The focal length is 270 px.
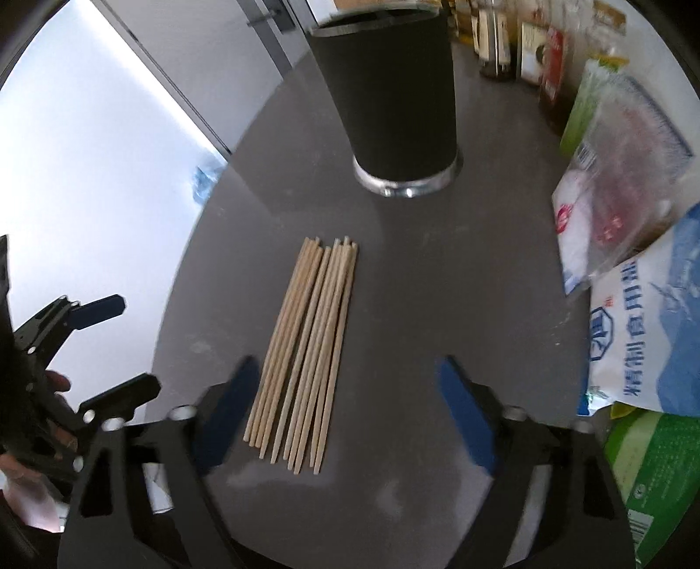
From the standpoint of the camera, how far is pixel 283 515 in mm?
165

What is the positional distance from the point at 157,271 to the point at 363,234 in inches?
60.31

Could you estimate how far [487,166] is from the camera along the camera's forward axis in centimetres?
22.7

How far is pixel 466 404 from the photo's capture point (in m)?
0.08

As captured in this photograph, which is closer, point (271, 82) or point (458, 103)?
point (458, 103)

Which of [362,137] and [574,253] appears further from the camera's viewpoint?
[362,137]

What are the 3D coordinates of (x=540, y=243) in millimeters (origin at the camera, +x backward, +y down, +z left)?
(-185, -41, -167)

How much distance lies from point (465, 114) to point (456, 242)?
0.20 m

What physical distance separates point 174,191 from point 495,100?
1.64 m

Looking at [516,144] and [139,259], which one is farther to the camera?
[139,259]

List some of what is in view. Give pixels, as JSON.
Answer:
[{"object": "green bag", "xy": [656, 472]}]

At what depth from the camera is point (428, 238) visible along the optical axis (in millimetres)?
218

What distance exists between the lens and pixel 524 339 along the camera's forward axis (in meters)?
0.17

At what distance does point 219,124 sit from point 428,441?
1.78 m

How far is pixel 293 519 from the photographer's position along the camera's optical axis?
0.530 feet

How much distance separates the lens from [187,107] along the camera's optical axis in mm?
1114

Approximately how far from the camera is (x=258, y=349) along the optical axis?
0.23 m

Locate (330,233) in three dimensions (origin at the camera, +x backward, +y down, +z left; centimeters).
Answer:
(-25.0, -5.4, 1.5)
